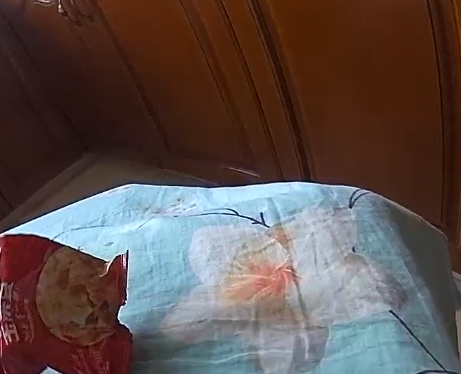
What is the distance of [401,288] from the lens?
0.557 ft

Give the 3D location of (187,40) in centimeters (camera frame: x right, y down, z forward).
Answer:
(-6.7, -28.9, 79.7)

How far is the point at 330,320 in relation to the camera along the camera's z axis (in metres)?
0.161

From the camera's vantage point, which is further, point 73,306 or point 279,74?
point 279,74

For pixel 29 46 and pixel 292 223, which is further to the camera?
pixel 29 46

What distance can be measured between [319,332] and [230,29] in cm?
64.7

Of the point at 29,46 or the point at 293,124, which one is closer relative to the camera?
the point at 293,124

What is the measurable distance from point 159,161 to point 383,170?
26.79 inches

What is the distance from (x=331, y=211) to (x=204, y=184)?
876 mm

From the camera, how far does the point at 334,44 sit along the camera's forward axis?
598 millimetres

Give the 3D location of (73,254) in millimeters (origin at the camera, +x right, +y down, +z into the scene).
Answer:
(-66, 28, 169)

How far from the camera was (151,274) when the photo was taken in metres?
0.214

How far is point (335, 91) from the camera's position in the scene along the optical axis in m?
0.652

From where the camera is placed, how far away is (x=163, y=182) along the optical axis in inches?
46.18

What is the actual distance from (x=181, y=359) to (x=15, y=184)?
4.393ft

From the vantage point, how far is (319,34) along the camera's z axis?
0.604m

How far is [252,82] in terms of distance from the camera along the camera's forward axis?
766mm
